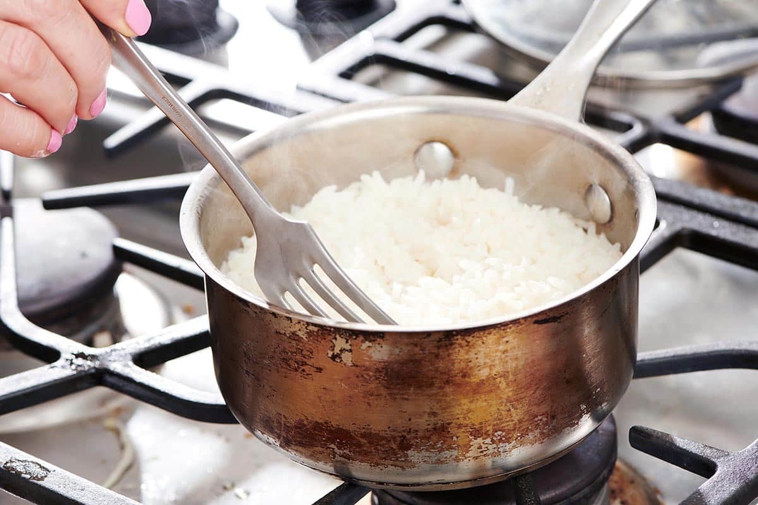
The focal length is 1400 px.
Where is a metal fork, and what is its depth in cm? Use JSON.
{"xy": [270, 227], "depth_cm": 48.6}
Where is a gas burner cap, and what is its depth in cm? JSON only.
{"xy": [62, 261], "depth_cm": 60.6}
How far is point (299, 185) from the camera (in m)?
0.57
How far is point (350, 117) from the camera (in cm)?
56.2
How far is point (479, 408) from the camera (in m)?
0.44
